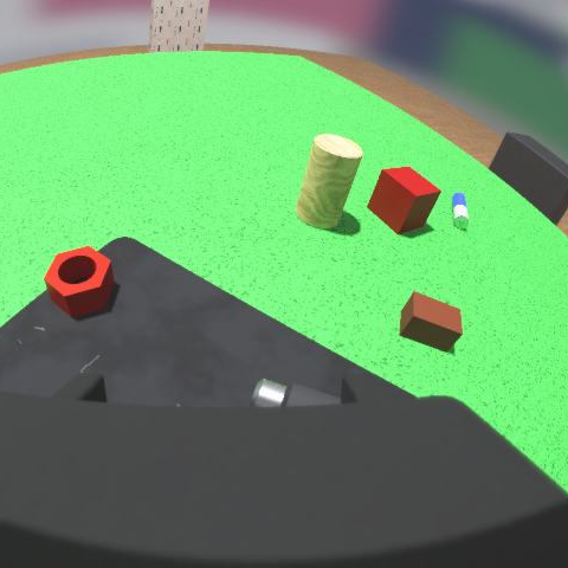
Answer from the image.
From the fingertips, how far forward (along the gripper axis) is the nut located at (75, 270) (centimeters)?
8.0cm

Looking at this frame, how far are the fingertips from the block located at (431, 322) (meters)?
0.131m

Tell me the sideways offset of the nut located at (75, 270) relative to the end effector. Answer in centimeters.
left by 8.7cm

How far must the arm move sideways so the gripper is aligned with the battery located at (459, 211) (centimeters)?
right by 19.9cm

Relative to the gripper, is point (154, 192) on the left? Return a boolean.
true

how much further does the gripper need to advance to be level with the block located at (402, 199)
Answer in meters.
0.155m

